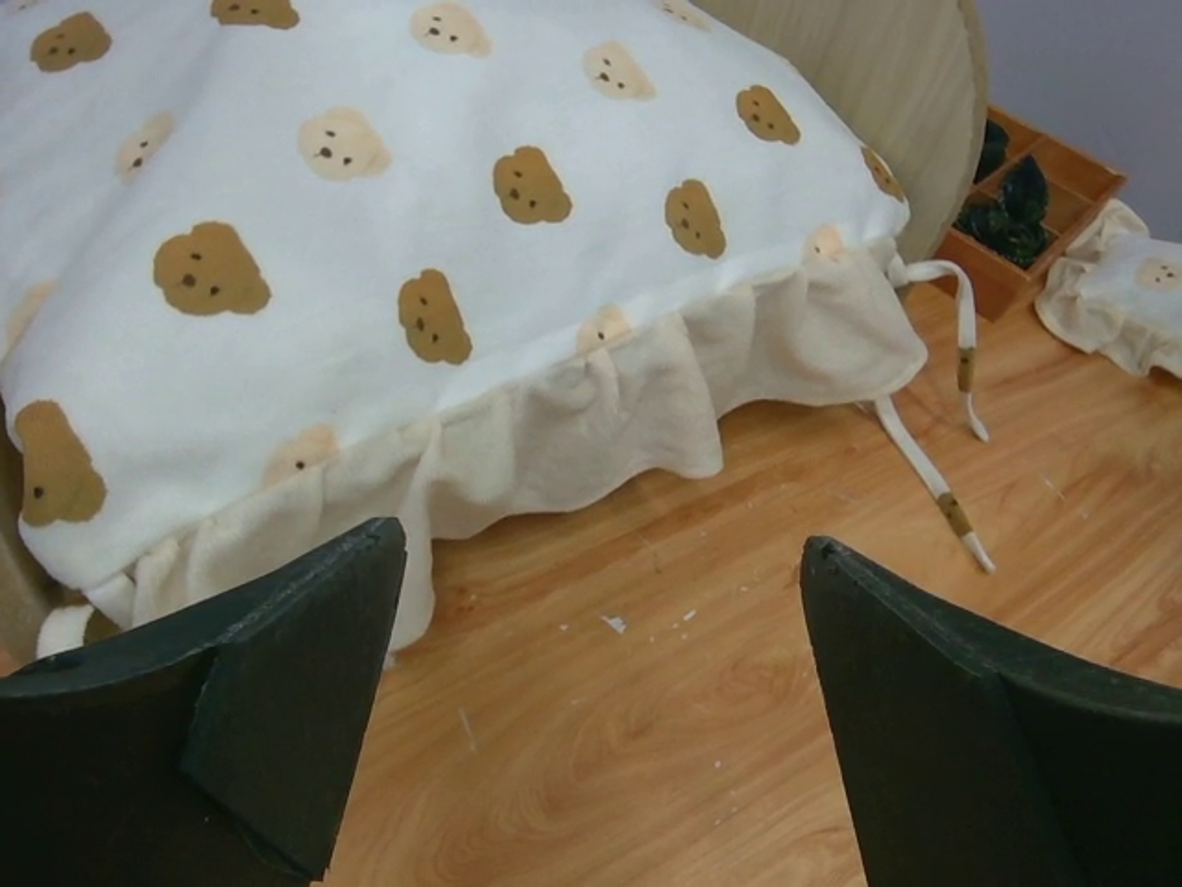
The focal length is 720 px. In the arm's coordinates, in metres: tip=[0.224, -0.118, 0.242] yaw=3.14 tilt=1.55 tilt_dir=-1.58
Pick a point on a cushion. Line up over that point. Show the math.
Cushion: at (314, 231)
Going straight down, the gripper lands at: (532, 804)
Gap right in the picture ≈ -0.106 m
Gap up in the picture ≈ 0.153 m
Picture right, in the arm's axes = (cos(yaw), sin(yaw)) = (cos(3.14), sin(3.14)) = (-1.000, 0.002)
Picture up, in the arm's axes = (-sin(yaw), cos(yaw)) = (-0.002, -1.000)
Move = gap right * picture right + gap up * picture up = -0.106 * (-1.000, 0.002) + 0.153 * (-0.002, -1.000) = (0.106, -0.153) m
New position = tip + move = (0.224, -0.118) + (0.106, -0.153) = (0.330, -0.271) m
Length of the move = sqrt(0.106^2 + (-0.153)^2) = 0.186 m
Lined up to begin with (within 0.02 m)? 0.186 >= 0.02, so no
